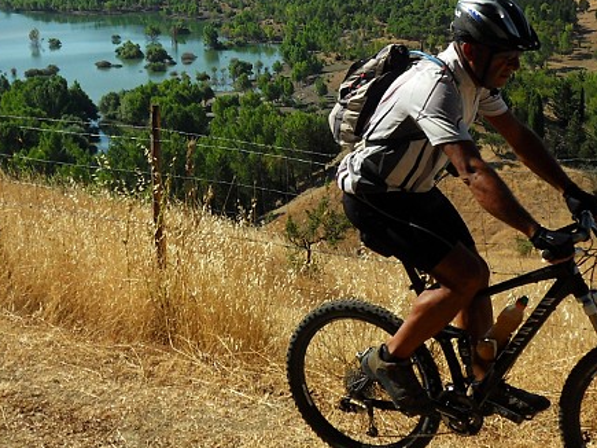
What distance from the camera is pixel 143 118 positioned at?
7495 centimetres

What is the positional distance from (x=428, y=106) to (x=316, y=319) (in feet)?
4.57

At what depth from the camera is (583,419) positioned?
4.11 meters

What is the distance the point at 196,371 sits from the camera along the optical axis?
16.5 feet

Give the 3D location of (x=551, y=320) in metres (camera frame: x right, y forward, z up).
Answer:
(2.32, 7.50, -0.88)

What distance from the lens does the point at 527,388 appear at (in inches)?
183

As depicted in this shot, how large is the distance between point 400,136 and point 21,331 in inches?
135

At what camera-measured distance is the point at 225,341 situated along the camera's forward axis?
17.0 feet

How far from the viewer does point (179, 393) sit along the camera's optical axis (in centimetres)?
476

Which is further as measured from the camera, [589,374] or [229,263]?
[229,263]

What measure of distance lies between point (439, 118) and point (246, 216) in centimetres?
337

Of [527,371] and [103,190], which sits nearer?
[527,371]

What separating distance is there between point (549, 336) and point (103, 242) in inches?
128

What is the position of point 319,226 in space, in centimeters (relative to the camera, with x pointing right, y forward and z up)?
(100, 3877, -6)

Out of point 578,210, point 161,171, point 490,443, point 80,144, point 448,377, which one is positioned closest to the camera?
point 578,210

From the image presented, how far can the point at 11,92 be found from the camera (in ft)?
241

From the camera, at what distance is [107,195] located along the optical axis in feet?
21.5

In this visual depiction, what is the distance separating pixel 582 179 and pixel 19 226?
98.4 feet

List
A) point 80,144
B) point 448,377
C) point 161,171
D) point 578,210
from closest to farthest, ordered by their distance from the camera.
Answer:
1. point 578,210
2. point 448,377
3. point 161,171
4. point 80,144

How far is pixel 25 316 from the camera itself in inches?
231

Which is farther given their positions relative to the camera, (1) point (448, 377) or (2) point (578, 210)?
(1) point (448, 377)

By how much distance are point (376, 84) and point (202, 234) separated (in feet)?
8.56

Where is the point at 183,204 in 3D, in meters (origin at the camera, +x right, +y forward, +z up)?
(-0.87, 6.21, 0.16)
